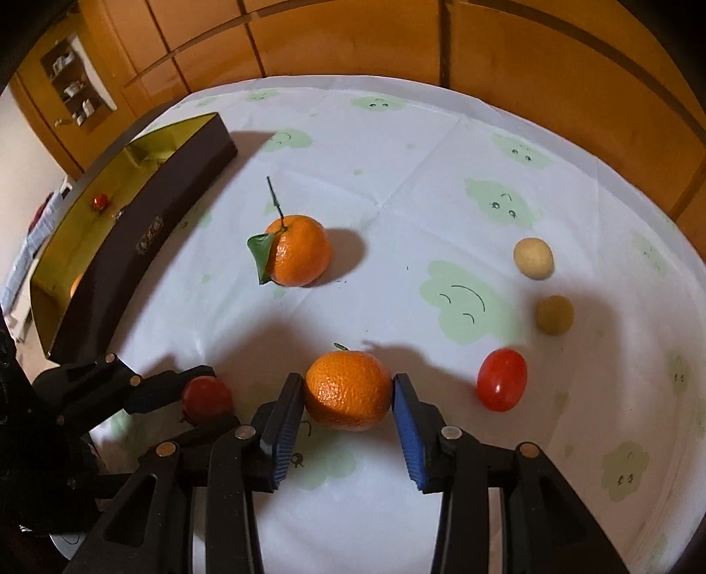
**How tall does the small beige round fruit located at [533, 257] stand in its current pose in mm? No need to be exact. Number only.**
20

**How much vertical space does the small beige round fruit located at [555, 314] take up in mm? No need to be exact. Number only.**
17

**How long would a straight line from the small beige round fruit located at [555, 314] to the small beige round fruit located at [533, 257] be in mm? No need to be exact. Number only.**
37

